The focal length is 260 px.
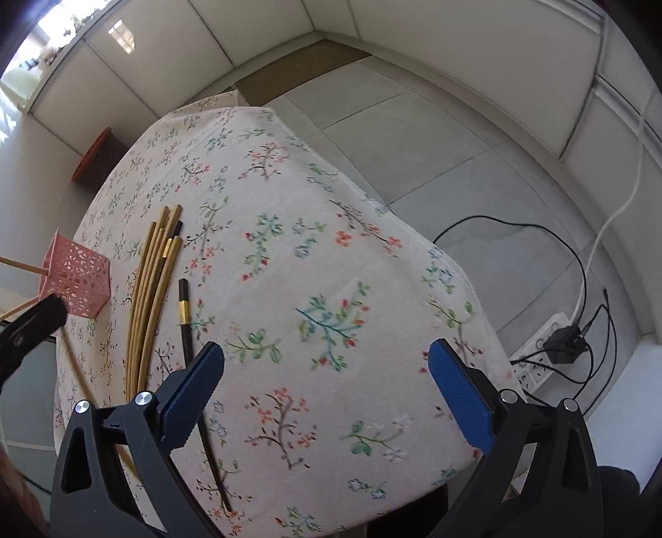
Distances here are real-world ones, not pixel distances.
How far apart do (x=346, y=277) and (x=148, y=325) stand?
0.184 meters

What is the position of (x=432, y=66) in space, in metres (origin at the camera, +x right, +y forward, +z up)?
(0.266, 0.442, 0.525)

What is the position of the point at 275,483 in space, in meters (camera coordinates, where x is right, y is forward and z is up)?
(-0.034, 0.123, -0.137)

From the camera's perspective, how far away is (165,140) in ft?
1.049

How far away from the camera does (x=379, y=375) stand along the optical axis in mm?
130

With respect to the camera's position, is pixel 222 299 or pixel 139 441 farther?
pixel 222 299

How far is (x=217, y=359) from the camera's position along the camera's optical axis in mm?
99

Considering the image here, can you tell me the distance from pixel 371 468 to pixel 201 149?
13.97 inches

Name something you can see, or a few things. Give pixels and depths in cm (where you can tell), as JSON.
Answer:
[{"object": "loose black chopstick", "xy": [184, 306], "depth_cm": 18.3}, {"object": "power strip", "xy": [542, 358]}]

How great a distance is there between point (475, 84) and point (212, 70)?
1.004 meters

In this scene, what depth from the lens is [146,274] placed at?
0.693ft

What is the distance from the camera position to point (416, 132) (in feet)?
1.617

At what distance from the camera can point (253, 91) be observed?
2.548 ft

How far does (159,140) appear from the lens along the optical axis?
1.072 feet

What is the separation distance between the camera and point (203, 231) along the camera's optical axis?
0.680ft

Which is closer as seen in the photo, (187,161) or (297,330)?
(297,330)

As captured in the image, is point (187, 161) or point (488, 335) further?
point (187, 161)

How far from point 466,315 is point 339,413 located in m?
0.098
